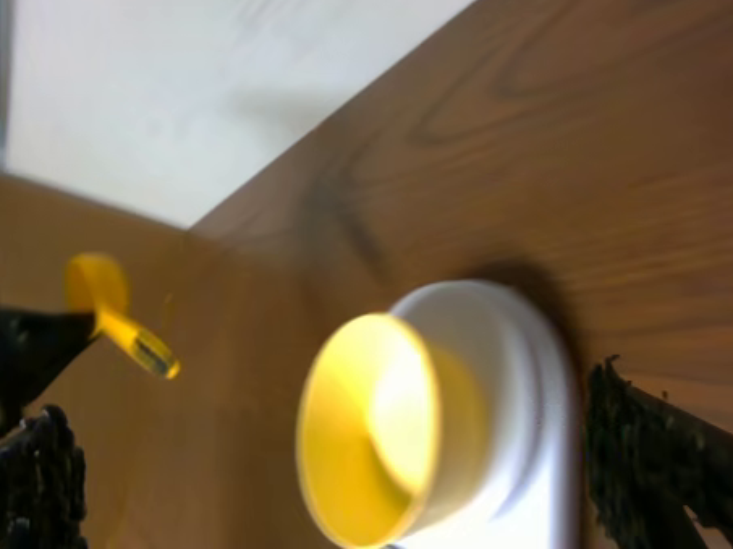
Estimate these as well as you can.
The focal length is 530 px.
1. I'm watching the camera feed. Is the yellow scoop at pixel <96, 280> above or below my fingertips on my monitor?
above
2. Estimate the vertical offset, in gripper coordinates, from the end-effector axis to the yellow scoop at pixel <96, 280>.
down: 11.7 centimetres
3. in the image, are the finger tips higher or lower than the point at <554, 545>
higher
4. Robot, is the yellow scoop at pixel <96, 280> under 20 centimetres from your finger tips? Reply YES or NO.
NO
